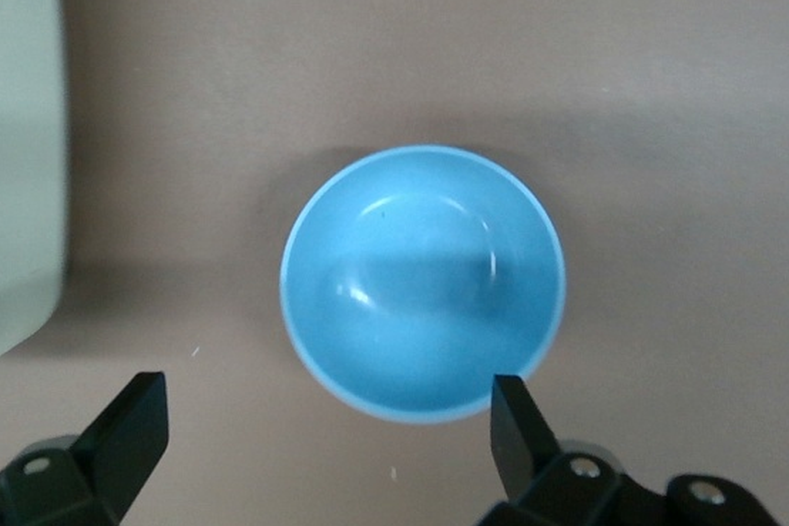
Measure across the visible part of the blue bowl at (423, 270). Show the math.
Physical size ≈ 13.6 cm
Edge pixels: (310, 369), (532, 196)
Apparent size = √((532 - 310)² + (369 - 196)²) = 281 px
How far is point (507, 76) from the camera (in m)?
0.305
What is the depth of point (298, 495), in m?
0.338
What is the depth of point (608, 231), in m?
0.317
